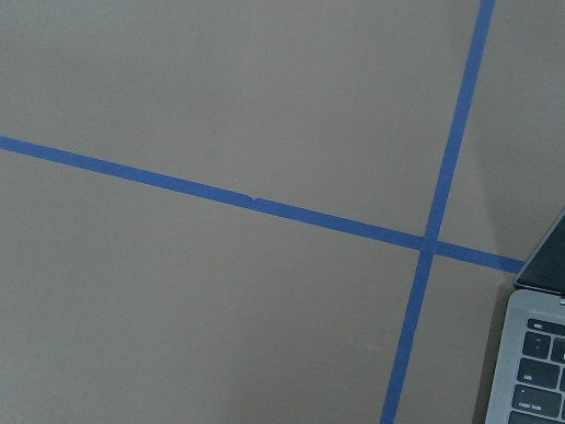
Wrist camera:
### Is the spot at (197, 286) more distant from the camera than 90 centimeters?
No

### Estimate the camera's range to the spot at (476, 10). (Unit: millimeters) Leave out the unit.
383

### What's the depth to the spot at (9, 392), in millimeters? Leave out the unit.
385

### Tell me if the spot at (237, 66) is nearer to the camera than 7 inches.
No

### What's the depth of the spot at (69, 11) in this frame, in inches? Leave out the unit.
16.2

